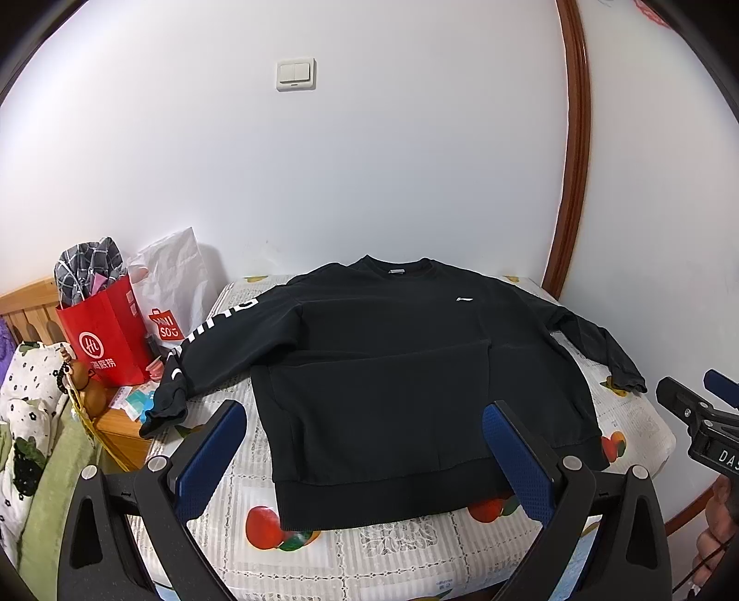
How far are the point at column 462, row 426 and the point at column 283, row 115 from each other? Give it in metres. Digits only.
0.679
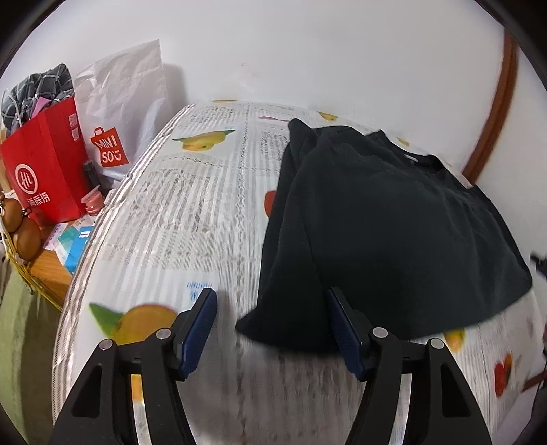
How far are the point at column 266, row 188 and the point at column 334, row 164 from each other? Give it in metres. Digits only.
0.079
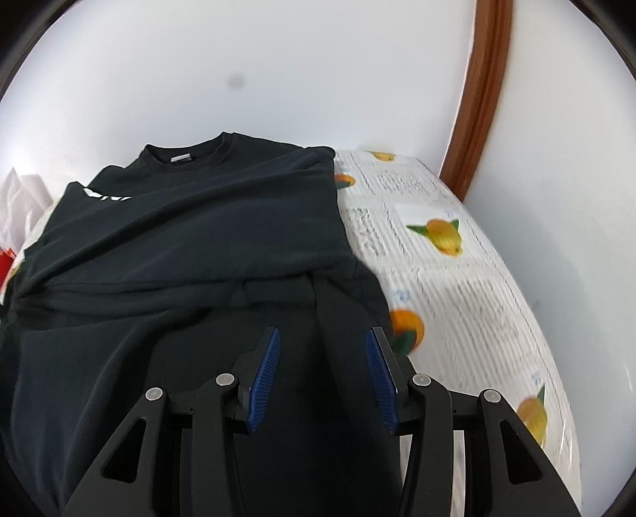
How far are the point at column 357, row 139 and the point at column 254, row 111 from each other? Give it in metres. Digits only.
0.194
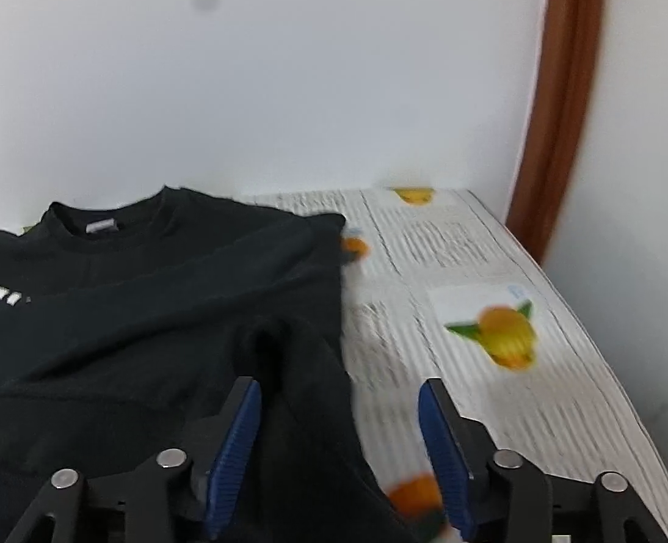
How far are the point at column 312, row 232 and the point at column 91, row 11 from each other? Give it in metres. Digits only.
0.350
